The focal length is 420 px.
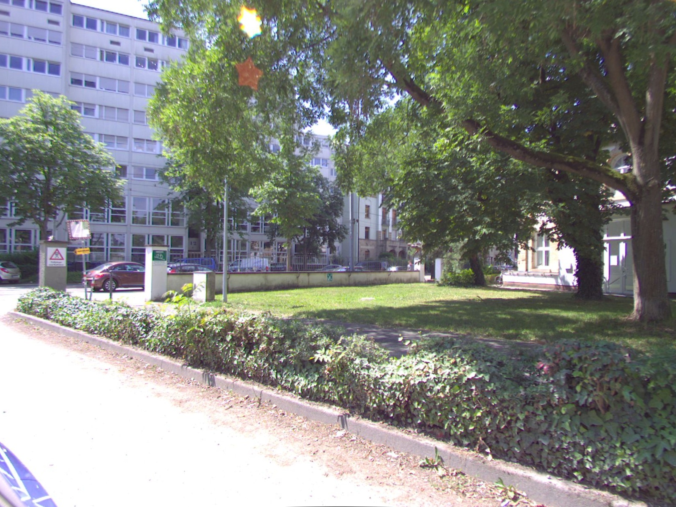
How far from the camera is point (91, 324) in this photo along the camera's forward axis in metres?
7.43

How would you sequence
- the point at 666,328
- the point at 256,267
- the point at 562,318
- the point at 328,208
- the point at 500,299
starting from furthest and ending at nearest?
the point at 328,208 → the point at 256,267 → the point at 500,299 → the point at 562,318 → the point at 666,328

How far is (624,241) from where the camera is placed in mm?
18469

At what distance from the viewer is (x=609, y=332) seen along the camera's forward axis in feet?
22.6

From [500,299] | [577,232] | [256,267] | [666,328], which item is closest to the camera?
[666,328]

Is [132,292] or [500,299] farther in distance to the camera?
[132,292]

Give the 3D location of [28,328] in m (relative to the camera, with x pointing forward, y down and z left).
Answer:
(8.80, 1.51, 6.41)

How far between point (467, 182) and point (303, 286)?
9.89 metres

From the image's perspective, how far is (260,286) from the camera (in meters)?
17.8

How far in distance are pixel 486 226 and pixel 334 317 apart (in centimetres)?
473

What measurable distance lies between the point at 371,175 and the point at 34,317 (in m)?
9.52

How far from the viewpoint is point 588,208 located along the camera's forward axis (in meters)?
11.9

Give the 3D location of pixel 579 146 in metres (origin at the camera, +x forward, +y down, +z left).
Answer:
(12.51, -3.10, -7.21)

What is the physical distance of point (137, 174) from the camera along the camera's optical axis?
46948 millimetres

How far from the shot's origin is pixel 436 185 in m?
12.2

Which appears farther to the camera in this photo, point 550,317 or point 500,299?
point 500,299

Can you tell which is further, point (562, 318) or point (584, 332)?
point (562, 318)

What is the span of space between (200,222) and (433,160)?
32.6 metres

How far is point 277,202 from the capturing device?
26.9 meters

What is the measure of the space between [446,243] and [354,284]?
36.9 ft

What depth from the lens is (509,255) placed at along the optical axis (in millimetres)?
11284

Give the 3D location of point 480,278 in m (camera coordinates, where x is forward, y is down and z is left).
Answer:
(22.41, 1.29, -7.59)

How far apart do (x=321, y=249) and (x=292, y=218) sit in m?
27.7
